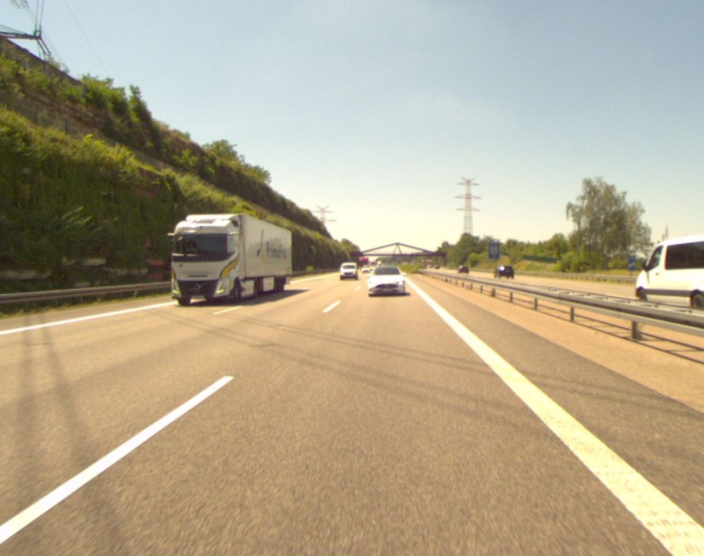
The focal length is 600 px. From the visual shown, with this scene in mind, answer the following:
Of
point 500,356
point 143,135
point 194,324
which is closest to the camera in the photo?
point 500,356

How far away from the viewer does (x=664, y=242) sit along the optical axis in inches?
2963

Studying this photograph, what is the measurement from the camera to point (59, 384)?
9227mm

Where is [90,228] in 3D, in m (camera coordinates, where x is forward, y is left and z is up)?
(34.70, 14.44, 2.80)

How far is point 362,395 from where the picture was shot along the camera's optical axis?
7688 mm

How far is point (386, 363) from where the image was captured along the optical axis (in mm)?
10008

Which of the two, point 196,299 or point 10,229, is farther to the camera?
point 10,229

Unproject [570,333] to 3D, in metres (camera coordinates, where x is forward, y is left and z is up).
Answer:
(13.18, -4.94, -1.24)

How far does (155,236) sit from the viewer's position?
1712 inches

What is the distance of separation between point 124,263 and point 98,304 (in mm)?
11091

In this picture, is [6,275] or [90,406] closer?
[90,406]

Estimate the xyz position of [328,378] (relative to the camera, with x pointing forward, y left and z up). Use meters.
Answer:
(8.85, 0.30, -1.47)

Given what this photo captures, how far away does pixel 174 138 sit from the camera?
67838mm

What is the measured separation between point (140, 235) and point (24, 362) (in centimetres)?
3084

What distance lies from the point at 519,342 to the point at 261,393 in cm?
594

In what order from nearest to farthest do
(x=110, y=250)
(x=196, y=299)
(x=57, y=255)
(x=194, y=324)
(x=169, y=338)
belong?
(x=169, y=338) → (x=194, y=324) → (x=196, y=299) → (x=57, y=255) → (x=110, y=250)

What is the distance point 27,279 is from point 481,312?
21152mm

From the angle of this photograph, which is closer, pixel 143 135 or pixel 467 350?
pixel 467 350

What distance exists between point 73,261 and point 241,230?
10.6m

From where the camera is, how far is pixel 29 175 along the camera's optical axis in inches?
1165

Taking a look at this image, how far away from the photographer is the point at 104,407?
7593 mm

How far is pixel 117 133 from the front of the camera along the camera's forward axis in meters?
52.2

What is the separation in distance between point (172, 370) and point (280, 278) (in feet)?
87.9
